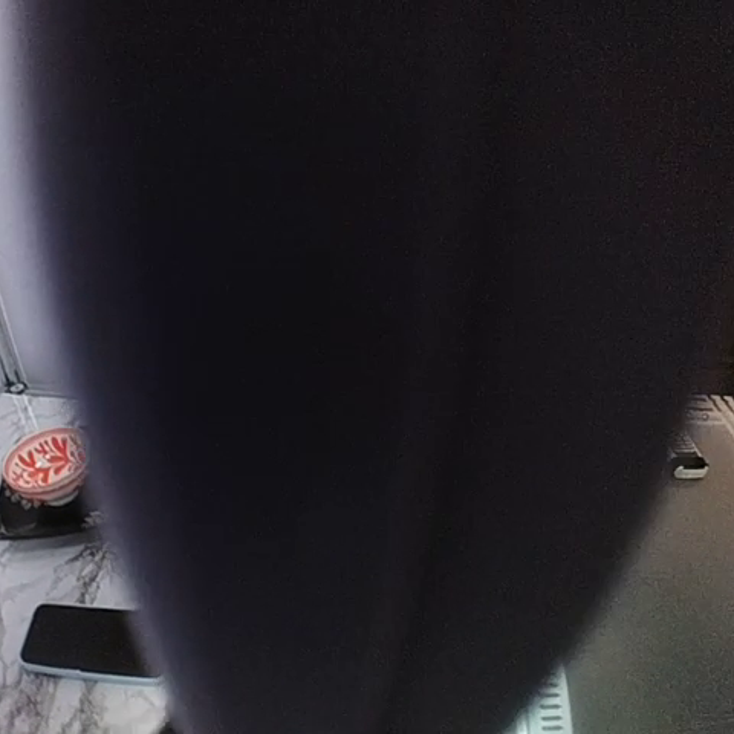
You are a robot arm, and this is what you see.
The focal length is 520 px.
You're looking through the wrist camera. How would you move to aim straight at the phone at pixel (86, 643) in cm?
Answer:
18.7 cm left, 29.8 cm down.
Distance the end effector must still advance to come level with the phone at pixel (86, 643) in cm?
Answer:
20.1 cm.
